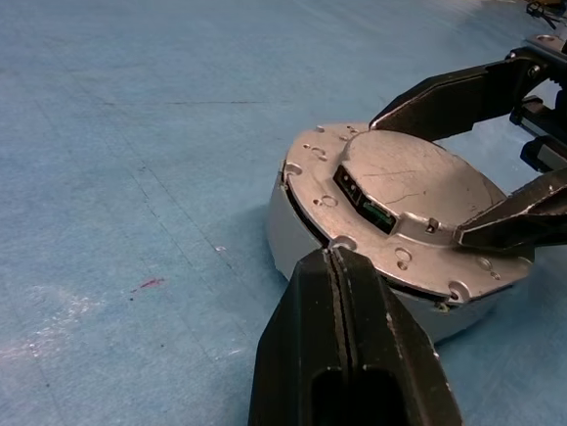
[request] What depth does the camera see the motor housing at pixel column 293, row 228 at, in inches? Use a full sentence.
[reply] From the viewpoint of this photo, the motor housing at pixel column 293, row 228 is 4.6 inches away.
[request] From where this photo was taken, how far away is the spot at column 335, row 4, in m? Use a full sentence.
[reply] The z-distance from the camera to the spot at column 335, row 4 is 0.428 meters.
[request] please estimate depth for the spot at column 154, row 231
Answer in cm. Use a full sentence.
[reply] The range from the camera to the spot at column 154, row 231 is 13.5 centimeters.
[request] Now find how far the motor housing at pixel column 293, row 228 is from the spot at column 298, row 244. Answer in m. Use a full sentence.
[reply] Measured in 3D, the distance from the spot at column 298, row 244 to the motor housing at pixel column 293, row 228 is 0.005 meters.
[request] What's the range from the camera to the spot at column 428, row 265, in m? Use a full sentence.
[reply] The z-distance from the camera to the spot at column 428, row 265 is 0.110 meters.
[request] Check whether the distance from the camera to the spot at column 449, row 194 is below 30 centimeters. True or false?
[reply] true
